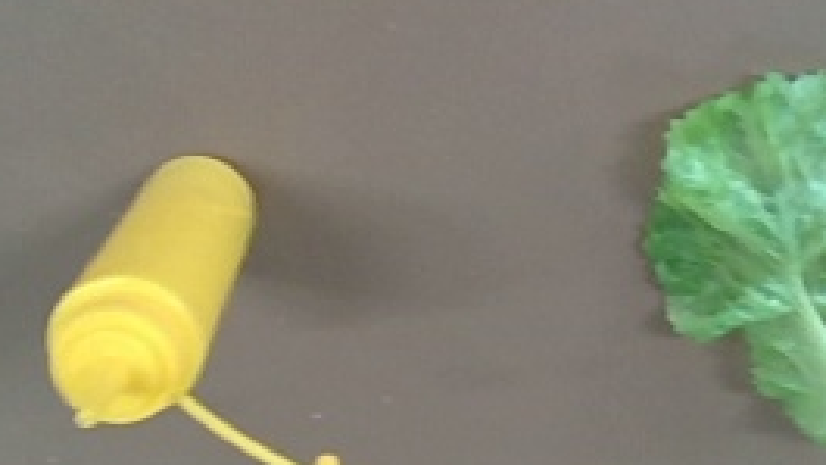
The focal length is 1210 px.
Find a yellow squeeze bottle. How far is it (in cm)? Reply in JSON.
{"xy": [132, 329], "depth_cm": 36.1}
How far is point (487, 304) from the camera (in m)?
0.520
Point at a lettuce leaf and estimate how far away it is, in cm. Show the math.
Position in the image: (783, 207)
Endpoints: (776, 400), (792, 76)
Size in pixels = sqrt((792 - 776)^2 + (400 - 76)^2) = 324 px
Real size: about 13.8 cm
Distance = focal length * real size / size in pixels = 1210 * 13.8 / 324 = 51.5 cm
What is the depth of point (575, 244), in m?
0.511
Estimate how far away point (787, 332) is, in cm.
49.8
